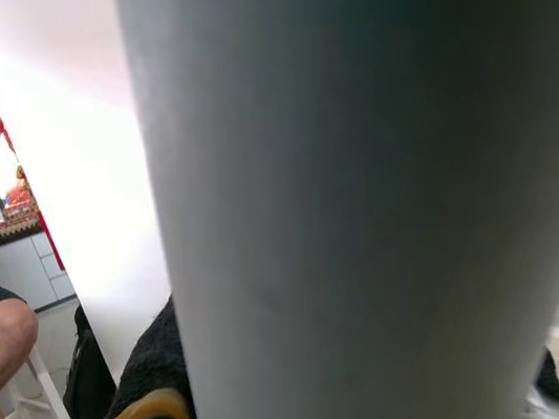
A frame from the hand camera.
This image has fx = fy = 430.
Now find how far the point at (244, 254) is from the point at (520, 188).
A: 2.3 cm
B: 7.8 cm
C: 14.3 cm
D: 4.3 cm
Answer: D
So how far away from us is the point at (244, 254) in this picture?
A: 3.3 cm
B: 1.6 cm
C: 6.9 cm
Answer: C
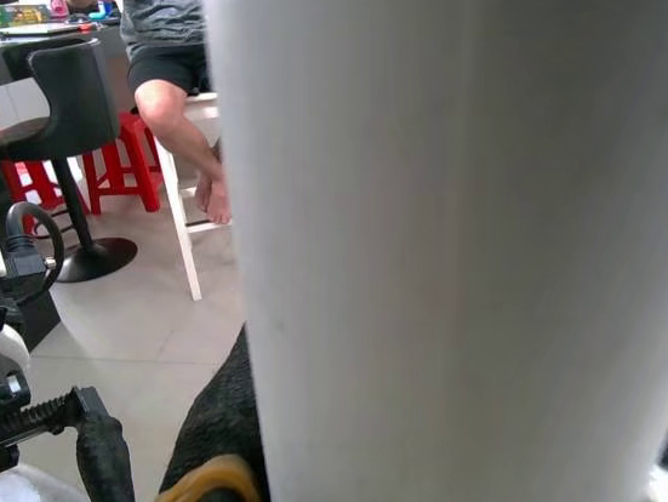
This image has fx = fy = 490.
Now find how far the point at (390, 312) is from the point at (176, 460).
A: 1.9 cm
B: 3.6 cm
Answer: B
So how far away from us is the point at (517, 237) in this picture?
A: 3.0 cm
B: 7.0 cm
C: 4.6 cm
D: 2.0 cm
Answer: C
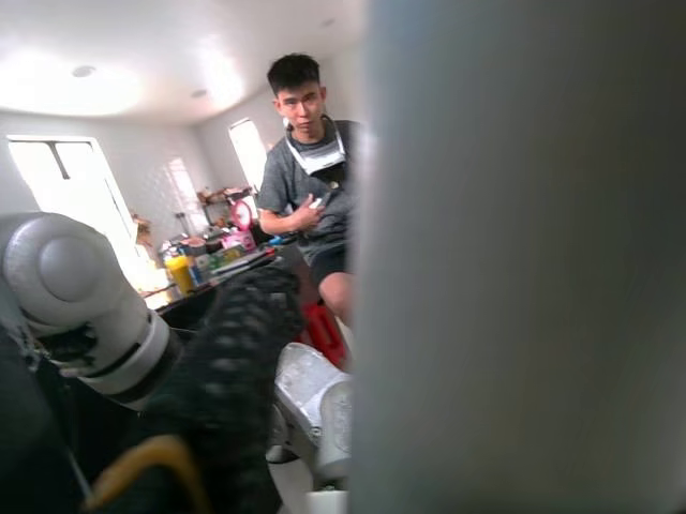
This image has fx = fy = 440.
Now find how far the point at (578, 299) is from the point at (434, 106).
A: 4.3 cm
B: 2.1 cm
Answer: A
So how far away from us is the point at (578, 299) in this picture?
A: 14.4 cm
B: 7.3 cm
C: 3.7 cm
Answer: B
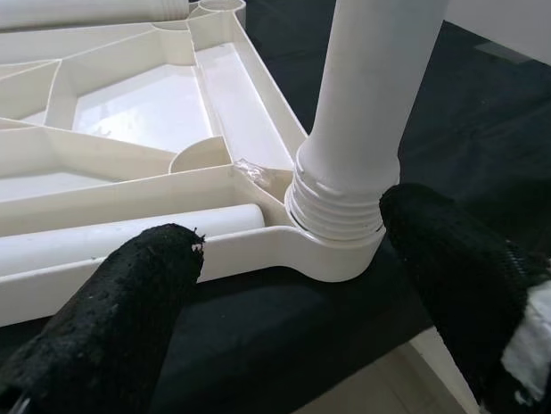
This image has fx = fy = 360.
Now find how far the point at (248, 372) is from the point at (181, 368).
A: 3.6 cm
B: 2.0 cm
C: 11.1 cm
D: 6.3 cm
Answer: A
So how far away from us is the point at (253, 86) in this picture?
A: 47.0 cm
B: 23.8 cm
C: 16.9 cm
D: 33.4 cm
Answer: D
